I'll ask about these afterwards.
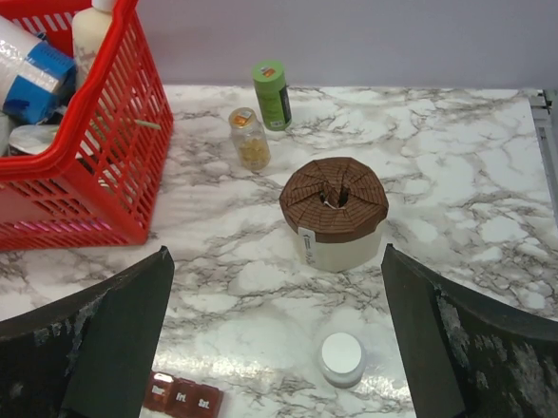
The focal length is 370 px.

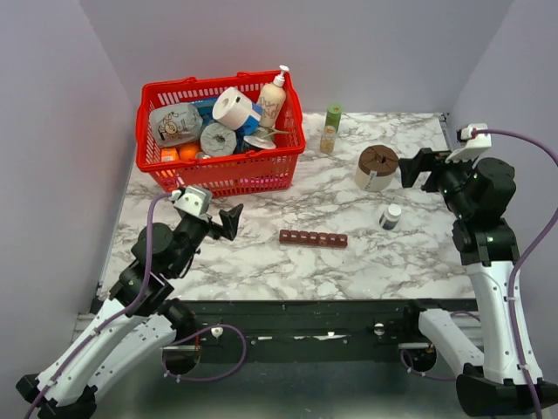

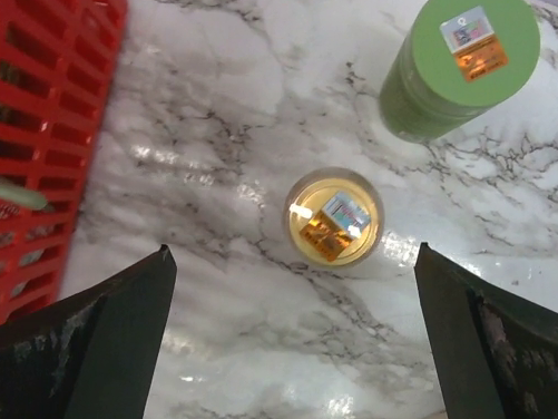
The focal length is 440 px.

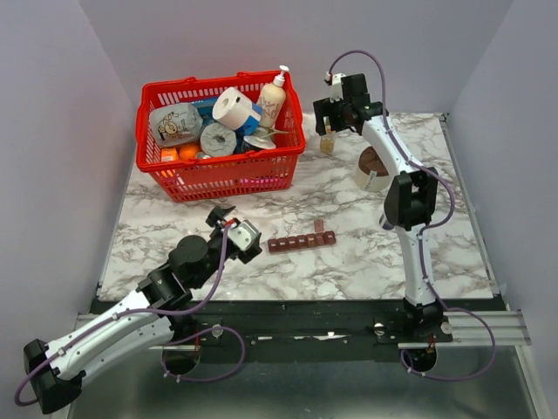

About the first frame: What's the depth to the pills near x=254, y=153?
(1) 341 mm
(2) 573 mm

(2)

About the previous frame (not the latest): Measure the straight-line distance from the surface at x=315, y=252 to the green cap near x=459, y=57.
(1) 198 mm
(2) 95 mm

(2)

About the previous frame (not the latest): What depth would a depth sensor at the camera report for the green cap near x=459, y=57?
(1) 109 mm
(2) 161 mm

(2)

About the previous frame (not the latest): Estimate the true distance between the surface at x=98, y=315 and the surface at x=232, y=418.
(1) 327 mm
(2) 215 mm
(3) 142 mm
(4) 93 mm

(2)

